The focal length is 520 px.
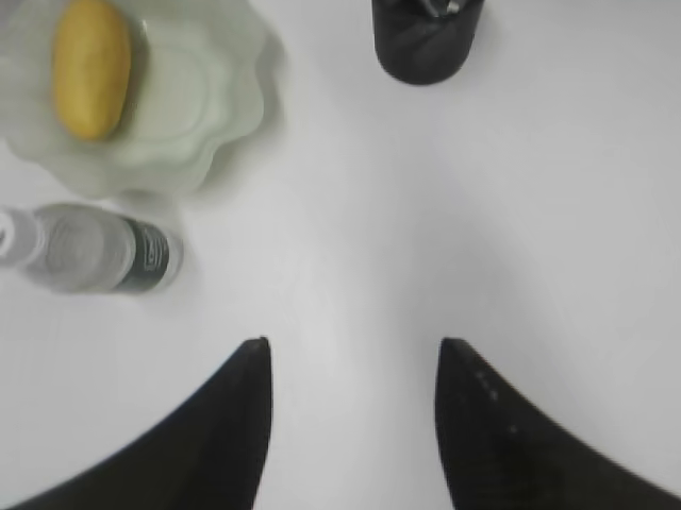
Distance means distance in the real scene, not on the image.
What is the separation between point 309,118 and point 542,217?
0.20 m

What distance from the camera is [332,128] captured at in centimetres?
42.4

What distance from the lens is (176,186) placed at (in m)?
0.39

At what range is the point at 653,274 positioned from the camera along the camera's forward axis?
15.21 inches

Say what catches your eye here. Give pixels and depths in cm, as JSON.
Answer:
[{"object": "mango", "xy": [92, 66], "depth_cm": 39.3}]

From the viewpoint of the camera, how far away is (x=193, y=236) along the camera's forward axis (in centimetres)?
42.3

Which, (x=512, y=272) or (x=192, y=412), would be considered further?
(x=512, y=272)

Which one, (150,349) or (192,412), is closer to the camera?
(192,412)

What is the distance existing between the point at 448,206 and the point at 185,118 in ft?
0.75

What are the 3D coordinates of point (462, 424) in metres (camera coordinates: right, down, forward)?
(0.022, 0.035, 0.097)

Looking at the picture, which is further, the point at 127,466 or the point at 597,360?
the point at 597,360

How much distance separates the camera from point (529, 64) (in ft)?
1.36

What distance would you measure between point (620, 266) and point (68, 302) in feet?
1.41

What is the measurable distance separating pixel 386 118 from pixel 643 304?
23.6cm

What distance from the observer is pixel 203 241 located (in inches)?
16.59

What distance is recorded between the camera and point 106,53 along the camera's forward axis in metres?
0.40

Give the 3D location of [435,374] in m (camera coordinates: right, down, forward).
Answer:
(0.071, 0.103, 0.391)

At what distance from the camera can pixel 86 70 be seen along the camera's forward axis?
0.39 meters
